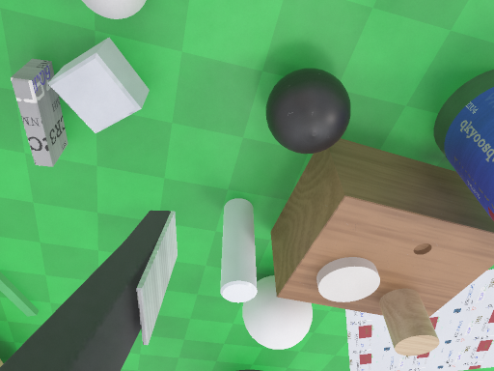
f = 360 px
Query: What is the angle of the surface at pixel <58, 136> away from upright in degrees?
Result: 0°.
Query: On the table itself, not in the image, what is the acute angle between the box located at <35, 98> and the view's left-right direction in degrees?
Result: 81°.
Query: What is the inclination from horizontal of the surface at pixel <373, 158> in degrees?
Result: 90°.
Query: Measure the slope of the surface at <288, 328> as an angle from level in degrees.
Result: 34°.
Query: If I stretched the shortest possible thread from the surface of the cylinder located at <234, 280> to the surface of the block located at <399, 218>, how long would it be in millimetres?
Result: 20 mm.
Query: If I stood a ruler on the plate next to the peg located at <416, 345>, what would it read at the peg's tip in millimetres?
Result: 31 mm.
